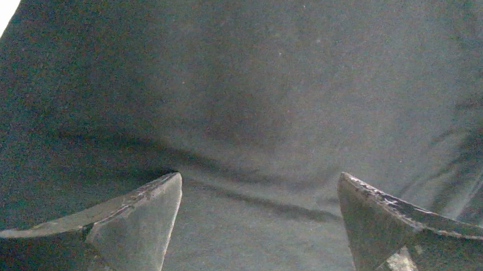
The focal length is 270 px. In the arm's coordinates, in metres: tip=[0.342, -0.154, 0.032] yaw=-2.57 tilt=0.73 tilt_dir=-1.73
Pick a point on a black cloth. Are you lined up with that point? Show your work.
Black cloth: at (261, 93)
Where the gripper would land, going straight down: (238, 163)
Gap right in the picture: about 0.017 m
Gap up in the picture: about 0.043 m
Picture right, in the arm's axes = (cos(yaw), sin(yaw)) = (cos(-2.57), sin(-2.57)) = (-0.841, -0.541)
Picture up, in the arm's axes = (-sin(yaw), cos(yaw)) = (0.541, -0.841)
Move = gap right * picture right + gap up * picture up = 0.017 * (-0.841, -0.541) + 0.043 * (0.541, -0.841) = (0.009, -0.045) m
Goal = tip + move = (0.342, -0.154) + (0.009, -0.045) = (0.351, -0.199) m
Distance to move = sqrt(0.009^2 + (-0.045)^2) = 0.046 m
Lined up (within 0.02 m)? 0.046 >= 0.02, so no
